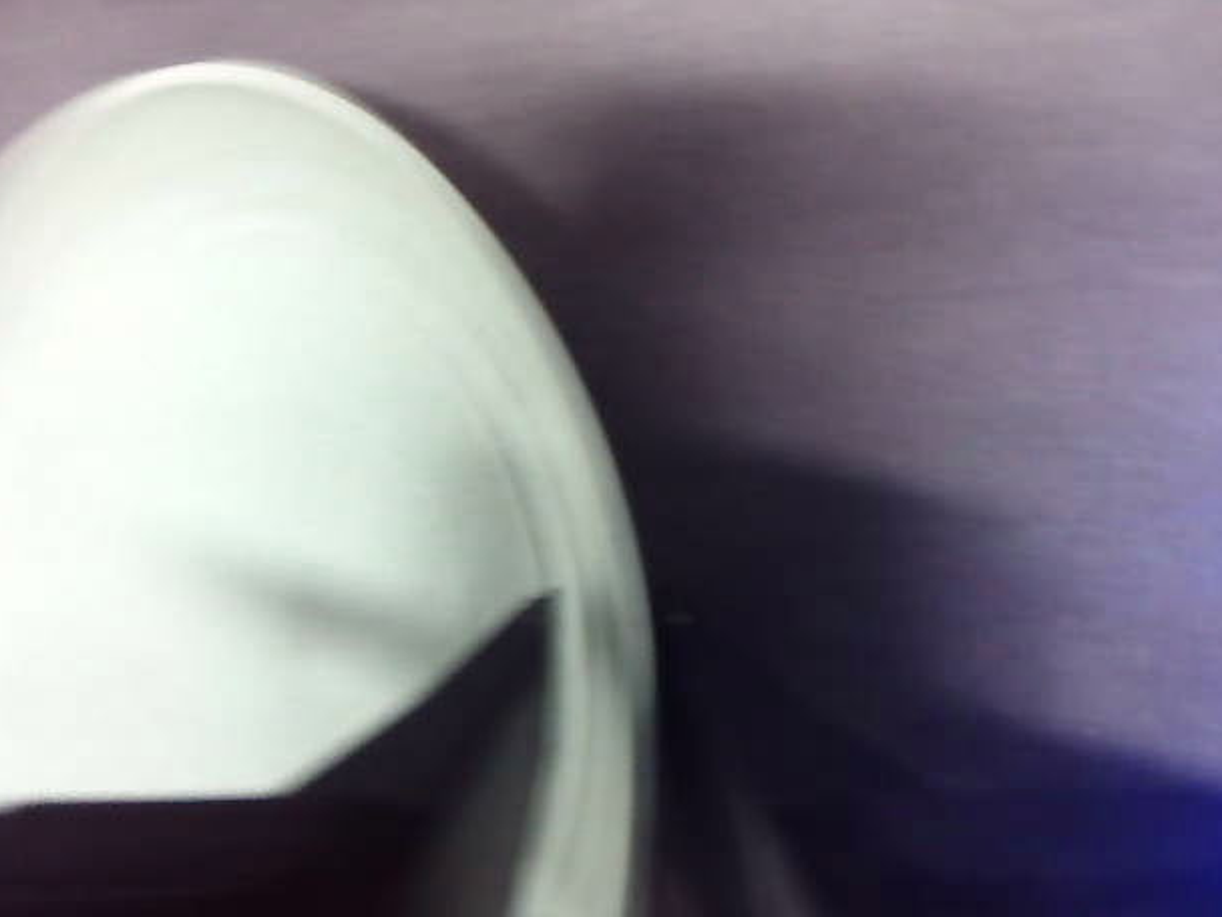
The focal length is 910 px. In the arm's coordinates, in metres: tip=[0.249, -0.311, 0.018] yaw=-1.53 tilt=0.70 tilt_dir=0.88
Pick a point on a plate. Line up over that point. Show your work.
Plate: pixel (252, 397)
Spot straight below the gripper: (605, 620)
Error right in the image ≈ -0.075 m
Error up in the image ≈ 0.038 m
Image right, in the arm's axes = (cos(yaw), sin(yaw)) = (cos(-1.53), sin(-1.53)) = (0.041, -0.999)
Image up, in the arm's axes = (-sin(yaw), cos(yaw)) = (0.999, 0.041)
Move = error right × image right + error up × image up = -0.075 × (0.041, -0.999) + 0.038 × (0.999, 0.041) = (0.035, 0.076) m
Goal = tip + move = (0.249, -0.311) + (0.035, 0.076) = (0.284, -0.235) m
Distance to move = √(0.035² + 0.076²) = 0.084 m
Lined up to begin with (within 0.02 m)? 0.084 ≥ 0.02, so no
